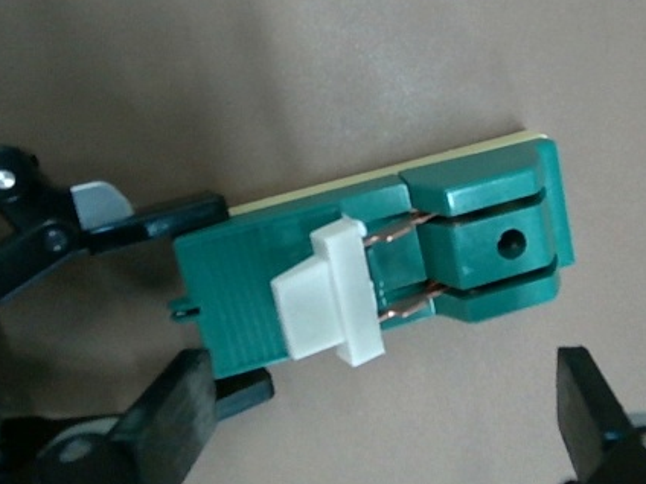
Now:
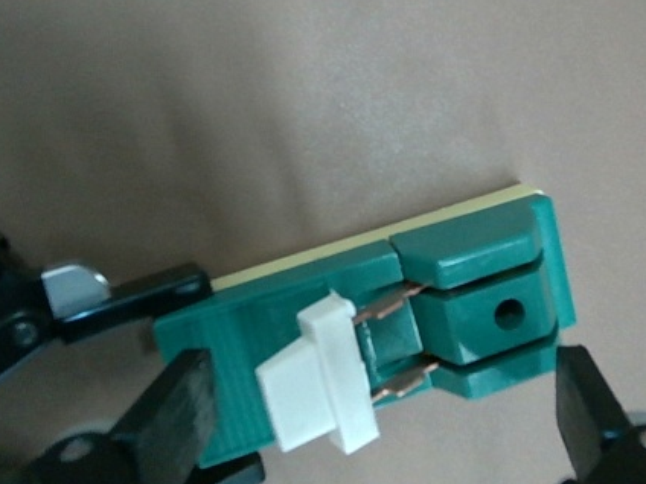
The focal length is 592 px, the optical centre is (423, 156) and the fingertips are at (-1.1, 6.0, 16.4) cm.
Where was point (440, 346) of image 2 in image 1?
[445, 273]
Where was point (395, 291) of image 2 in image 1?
[403, 219]
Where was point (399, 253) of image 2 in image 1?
[409, 184]
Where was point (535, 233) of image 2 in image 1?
[539, 170]
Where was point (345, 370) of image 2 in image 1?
[354, 287]
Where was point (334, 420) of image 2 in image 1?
[342, 335]
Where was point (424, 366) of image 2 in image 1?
[428, 292]
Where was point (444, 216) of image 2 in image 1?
[451, 156]
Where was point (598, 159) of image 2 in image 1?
[601, 109]
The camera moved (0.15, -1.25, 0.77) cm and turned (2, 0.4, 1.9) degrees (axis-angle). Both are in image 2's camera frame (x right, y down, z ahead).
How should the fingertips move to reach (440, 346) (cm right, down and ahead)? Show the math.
Same point in image 1: (445, 273)
Lens distortion: small
Without the rotation = (445, 273) rotated by (-2, -0.4, -1.9) degrees = (445, 294)
Shift in y = 294 - 346 = -52 px
Pixels from centre = 294 - 156 = 138 px
Depth = (focal length × move down - pixels from centre × move ahead) / shift = (592 × (-1.25) - 138 × 0.77) / (-52) = (-740 - 106.26) / (-52) = -846.26 / (-52) = 16.3 cm
Right of the camera = (x - centre x) × depth / focal length = (440 - 423) × 16.3 / 592 = 0.5 cm
Down from the camera = (y - centre y) × depth / focal length = (346 - 156) × 16.3 / 592 = 5.2 cm
Offset = (right, down, depth) - fingertips = (0.5, 5.2, 16.3) - (-1.1, 6.0, 16.4) = (1.6, -0.8, -0.1) cm
Would the fingertips close on that exact spot? yes
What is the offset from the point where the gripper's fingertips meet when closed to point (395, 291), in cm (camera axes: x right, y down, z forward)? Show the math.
Same point in image 1: (403, 219)
Lens distortion: small
Without the rotation = (403, 219) rotated by (-2, -0.4, -1.9) degrees = (401, 241)
Shift in y = 241 - 291 = -50 px
Pixels from centre = 241 - 156 = 85 px
Depth = (focal length × move down - pixels from centre × move ahead) / shift = (592 × (-1.25) - 85 × 0.77) / (-50) = (-740 - 65.45) / (-50) = -805.45 / (-50) = 16.1 cm
Right of the camera = (x - centre x) × depth / focal length = (395 - 423) × 16.1 / 592 = -0.8 cm
Down from the camera = (y - centre y) × depth / focal length = (291 - 156) × 16.1 / 592 = 3.7 cm
Offset = (right, down, depth) - fingertips = (-0.8, 3.7, 16.1) - (-1.1, 6.0, 16.4) = (0.3, -2.3, -0.3) cm
Would the fingertips close on that exact spot? no
